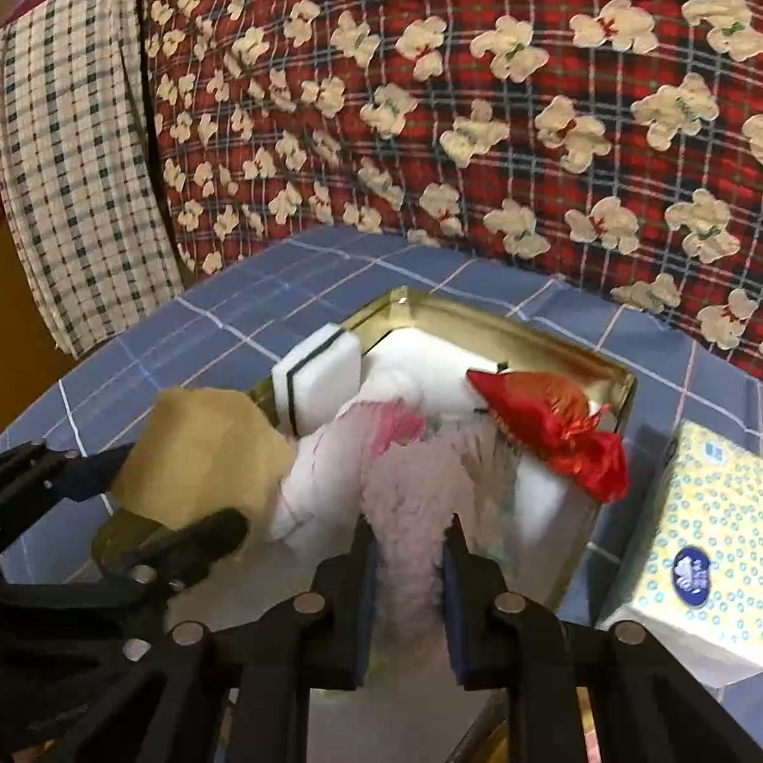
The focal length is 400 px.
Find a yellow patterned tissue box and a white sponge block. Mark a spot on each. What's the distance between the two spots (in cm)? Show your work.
Yellow patterned tissue box: pixel (717, 548), depth ≈ 13.4 cm
White sponge block: pixel (318, 373), depth ≈ 21.7 cm
Difference across the image ≈ 21.0 cm
Depth difference = 21.7 − 13.4 = 8.3 cm
Total distance = √(difference across the image² + depth difference²) = √(21.0² + 8.3²) = 22.6 cm
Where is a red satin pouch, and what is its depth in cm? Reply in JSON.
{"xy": [555, 418], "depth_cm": 17.6}
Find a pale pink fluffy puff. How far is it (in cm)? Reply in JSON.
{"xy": [419, 496], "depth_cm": 11.1}
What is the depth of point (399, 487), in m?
0.114
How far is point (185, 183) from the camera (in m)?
0.645
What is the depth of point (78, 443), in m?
0.263
